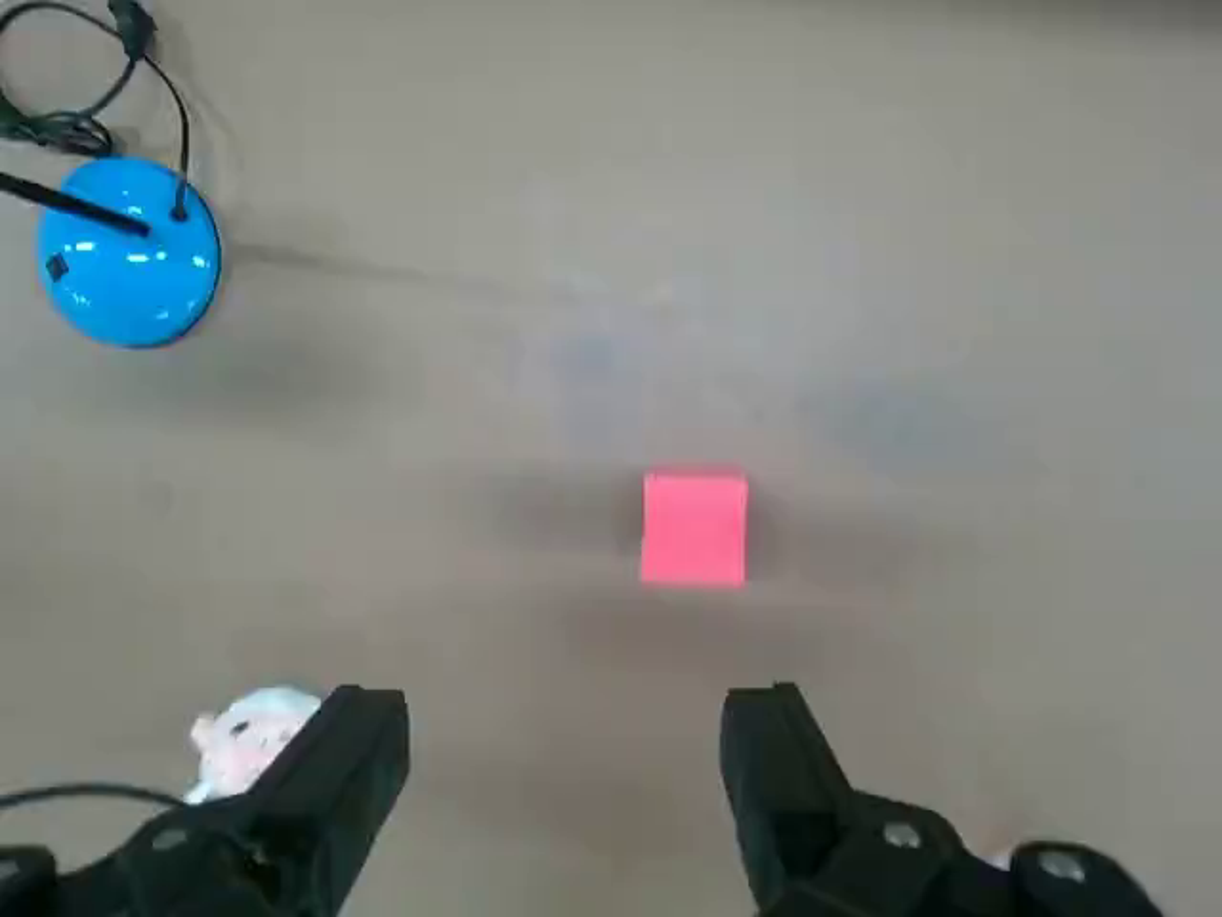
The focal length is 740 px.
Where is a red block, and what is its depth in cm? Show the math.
Location: (694, 545)
Edge pixels: (643, 528), (744, 531)
Size in the image = √((744 - 643)² + (531 - 528)²) = 101 px
Physical size ≈ 5.7 cm
Depth = focal length × physical size / size in the image = 740 × 5.7 / 101 = 41.8 cm
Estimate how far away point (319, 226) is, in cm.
54.4
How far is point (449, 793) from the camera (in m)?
0.579
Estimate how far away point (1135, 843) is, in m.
0.543
